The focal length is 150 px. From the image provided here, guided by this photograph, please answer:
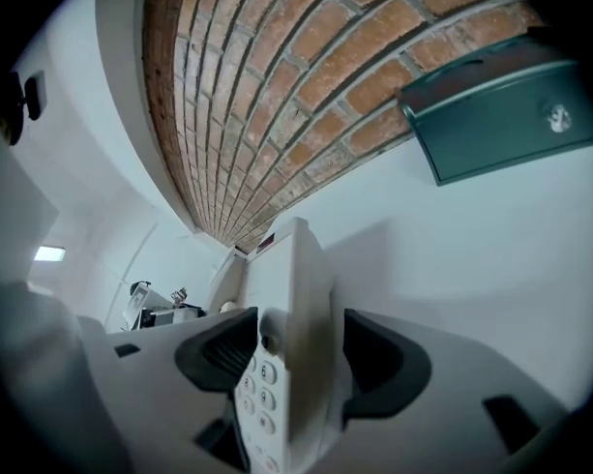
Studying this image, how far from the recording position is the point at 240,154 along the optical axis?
391 millimetres

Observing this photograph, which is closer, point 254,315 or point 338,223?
point 254,315

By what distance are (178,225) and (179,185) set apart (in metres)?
1.82

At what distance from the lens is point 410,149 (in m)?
0.17

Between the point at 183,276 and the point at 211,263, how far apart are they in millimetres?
567

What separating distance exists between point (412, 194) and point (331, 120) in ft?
0.62

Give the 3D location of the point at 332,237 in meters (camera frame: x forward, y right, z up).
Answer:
(0.243, 0.060, -0.001)

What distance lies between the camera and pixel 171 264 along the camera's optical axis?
2116 mm

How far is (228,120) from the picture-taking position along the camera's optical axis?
0.30 metres

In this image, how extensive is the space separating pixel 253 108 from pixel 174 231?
2.86 metres

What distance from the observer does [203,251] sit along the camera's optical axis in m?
2.38

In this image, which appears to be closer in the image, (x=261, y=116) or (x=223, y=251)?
(x=261, y=116)

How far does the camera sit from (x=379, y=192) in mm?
193

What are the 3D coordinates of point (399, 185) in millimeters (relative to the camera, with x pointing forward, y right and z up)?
(166, 136, 69)

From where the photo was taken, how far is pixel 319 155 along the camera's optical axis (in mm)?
289

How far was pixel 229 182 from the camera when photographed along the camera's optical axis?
1.835 ft

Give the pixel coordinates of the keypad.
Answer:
[261, 387]

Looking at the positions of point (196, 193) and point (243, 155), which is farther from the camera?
point (196, 193)
